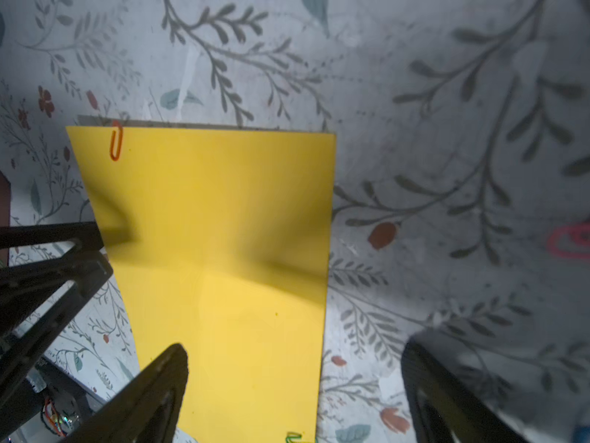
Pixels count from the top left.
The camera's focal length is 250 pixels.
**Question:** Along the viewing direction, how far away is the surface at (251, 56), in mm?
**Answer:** Roughly 87 mm from the viewpoint.

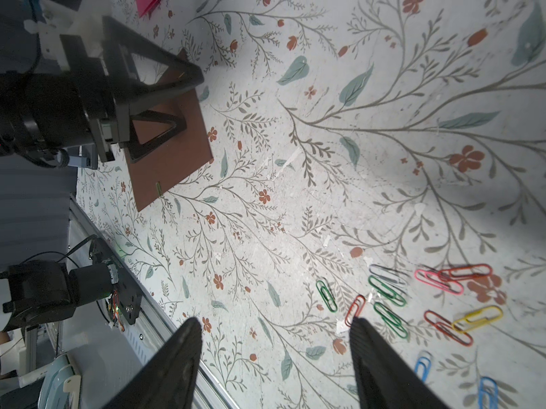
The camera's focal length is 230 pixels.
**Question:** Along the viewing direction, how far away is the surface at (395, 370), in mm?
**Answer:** Roughly 66 mm from the viewpoint.

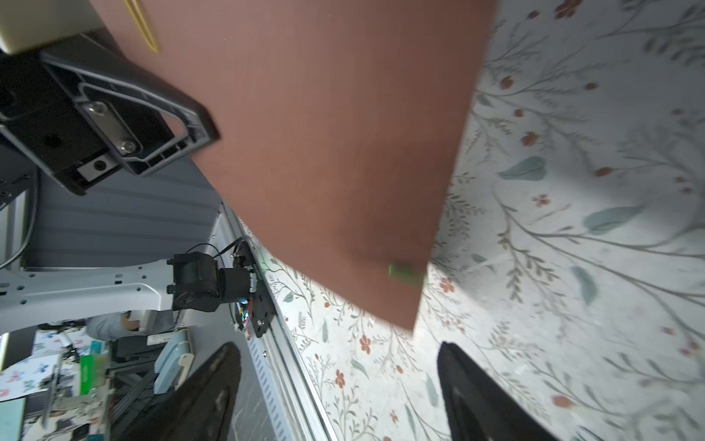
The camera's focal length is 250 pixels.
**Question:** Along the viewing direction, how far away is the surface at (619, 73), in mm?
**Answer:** Roughly 172 mm from the viewpoint.

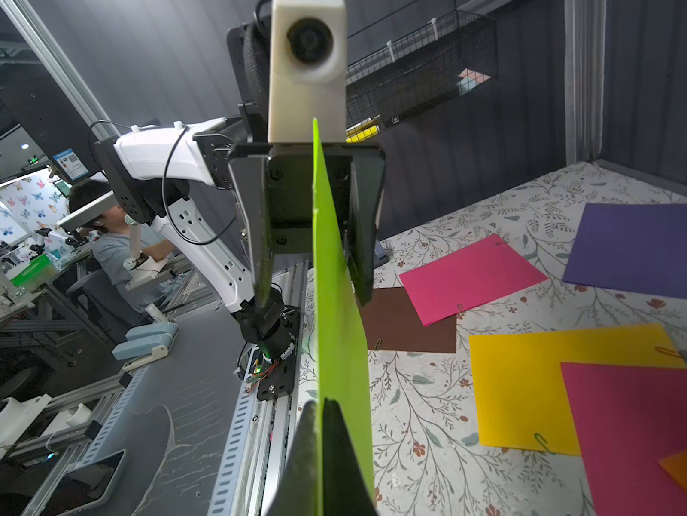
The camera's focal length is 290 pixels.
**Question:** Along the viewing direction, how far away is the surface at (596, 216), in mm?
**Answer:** Roughly 545 mm from the viewpoint.

